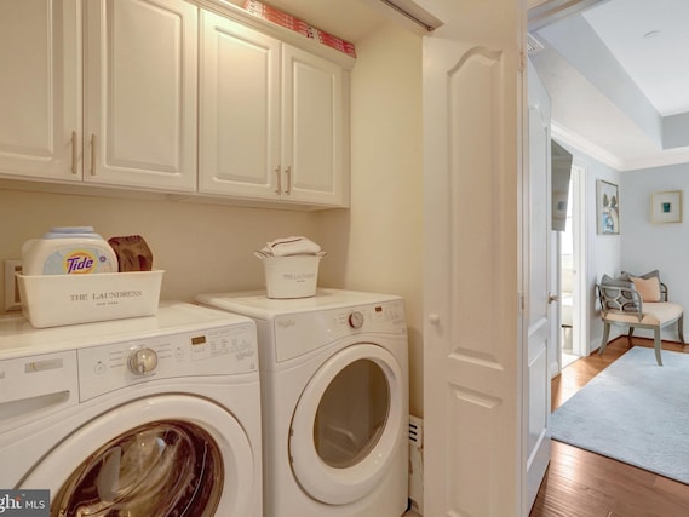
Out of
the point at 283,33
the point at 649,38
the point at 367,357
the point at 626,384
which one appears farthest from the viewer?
the point at 626,384

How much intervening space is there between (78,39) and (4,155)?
45 cm

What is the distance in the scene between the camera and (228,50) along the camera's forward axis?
154cm

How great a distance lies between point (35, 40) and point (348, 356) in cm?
143

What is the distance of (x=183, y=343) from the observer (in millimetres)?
995

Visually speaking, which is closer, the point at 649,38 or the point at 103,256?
the point at 103,256

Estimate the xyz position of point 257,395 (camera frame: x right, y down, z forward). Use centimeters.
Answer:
(-26, 42, 111)

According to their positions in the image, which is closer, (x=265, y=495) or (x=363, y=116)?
(x=265, y=495)

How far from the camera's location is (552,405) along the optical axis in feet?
8.67

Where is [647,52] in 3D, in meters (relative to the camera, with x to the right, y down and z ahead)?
(2.23, -1.52, 2.61)

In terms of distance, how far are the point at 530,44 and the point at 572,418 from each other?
235 cm

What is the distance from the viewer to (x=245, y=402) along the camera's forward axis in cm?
108

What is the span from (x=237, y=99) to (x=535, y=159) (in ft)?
4.42

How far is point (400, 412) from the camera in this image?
4.93 ft

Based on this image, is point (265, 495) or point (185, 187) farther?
point (185, 187)

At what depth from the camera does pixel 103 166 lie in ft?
4.15

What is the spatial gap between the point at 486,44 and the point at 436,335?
3.46 ft

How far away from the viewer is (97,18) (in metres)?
1.24

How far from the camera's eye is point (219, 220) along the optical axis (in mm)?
1871

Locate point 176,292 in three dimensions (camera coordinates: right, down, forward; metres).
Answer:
(-0.79, 0.16, 1.72)

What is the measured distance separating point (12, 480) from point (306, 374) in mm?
733

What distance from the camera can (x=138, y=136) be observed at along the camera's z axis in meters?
1.33

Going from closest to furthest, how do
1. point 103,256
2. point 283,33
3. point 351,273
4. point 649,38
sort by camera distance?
1. point 103,256
2. point 283,33
3. point 351,273
4. point 649,38
